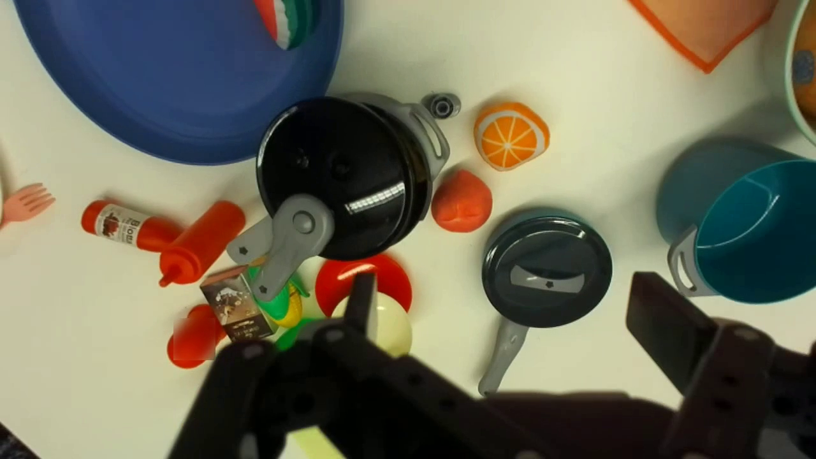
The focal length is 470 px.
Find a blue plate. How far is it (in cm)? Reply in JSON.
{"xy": [172, 69], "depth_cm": 39.2}
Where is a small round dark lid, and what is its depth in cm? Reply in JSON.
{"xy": [549, 254], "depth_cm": 41.0}
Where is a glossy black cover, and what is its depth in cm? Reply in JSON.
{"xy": [338, 169], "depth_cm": 31.8}
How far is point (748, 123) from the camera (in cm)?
38.5
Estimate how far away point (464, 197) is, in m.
0.380
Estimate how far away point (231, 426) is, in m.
0.086
